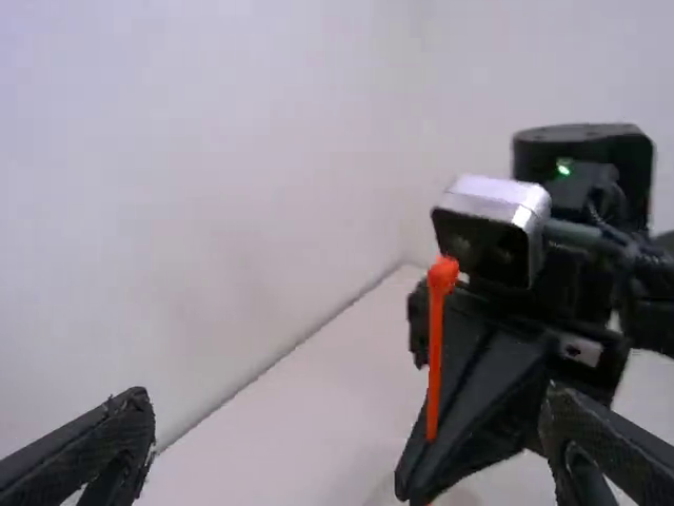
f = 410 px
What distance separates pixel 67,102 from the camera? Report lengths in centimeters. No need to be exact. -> Roughly 38 centimeters from the viewpoint.
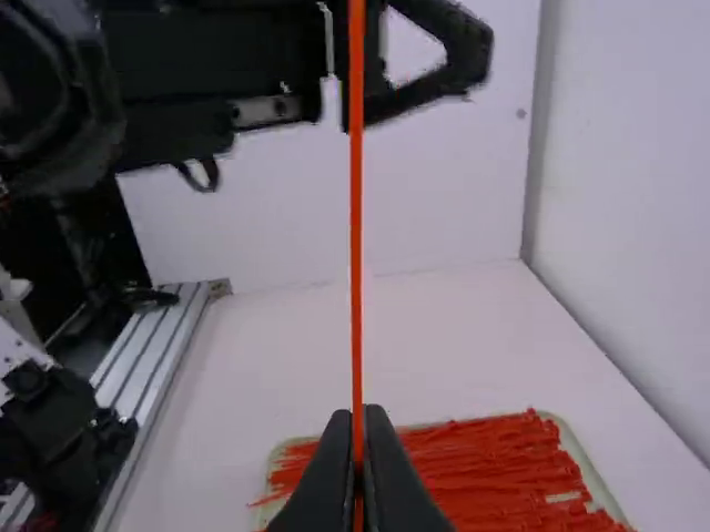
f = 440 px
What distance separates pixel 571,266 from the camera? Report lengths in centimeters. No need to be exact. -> Roughly 78 centimeters from the viewpoint.
